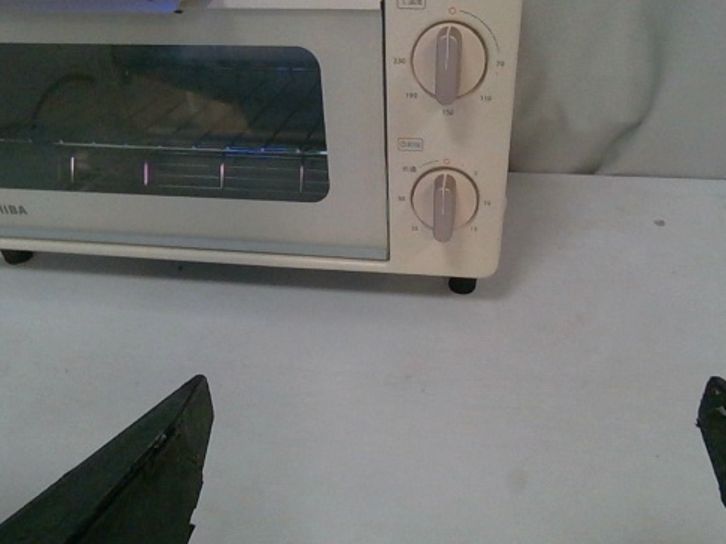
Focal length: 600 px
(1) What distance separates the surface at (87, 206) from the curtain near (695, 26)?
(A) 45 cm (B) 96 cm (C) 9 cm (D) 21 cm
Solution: (A)
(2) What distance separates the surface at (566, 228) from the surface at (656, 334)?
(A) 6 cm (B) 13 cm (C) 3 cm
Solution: (B)
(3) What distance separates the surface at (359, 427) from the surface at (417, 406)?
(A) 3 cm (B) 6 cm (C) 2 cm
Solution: (A)
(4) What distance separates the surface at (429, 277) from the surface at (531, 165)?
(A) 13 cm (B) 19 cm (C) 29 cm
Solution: (B)
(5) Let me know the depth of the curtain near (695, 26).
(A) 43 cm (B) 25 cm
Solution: (A)
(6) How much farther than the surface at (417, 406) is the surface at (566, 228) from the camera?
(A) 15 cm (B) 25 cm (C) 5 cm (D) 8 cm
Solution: (A)
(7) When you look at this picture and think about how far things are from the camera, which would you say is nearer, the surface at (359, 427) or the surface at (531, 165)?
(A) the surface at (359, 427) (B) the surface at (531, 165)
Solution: (A)
